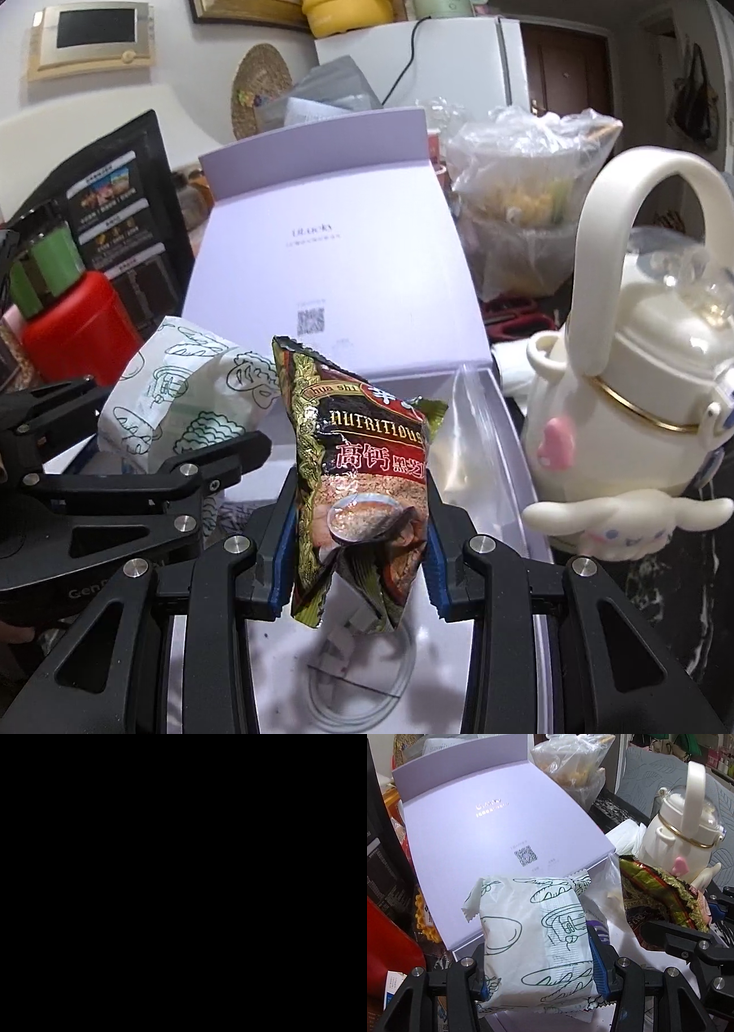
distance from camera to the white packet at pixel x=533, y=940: 68 mm
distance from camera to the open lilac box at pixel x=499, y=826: 183 mm
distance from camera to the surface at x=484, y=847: 170 mm
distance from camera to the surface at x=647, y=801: 611 mm
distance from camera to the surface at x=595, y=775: 318 mm
